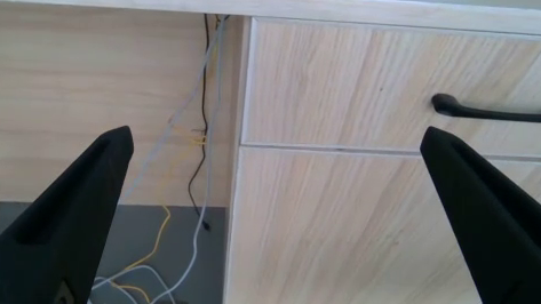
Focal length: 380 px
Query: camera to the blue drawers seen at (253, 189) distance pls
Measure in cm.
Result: no blue drawers in this image
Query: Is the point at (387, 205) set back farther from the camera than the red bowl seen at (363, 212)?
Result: not in the image
